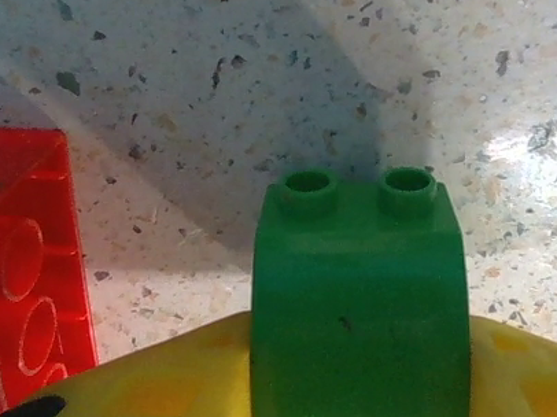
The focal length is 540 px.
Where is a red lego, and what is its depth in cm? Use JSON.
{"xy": [2, 299], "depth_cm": 7.7}
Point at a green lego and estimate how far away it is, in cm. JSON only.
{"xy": [361, 328], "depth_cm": 7.7}
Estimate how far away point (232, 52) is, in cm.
8.8
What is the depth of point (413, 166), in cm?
9.8
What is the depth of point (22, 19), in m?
0.084
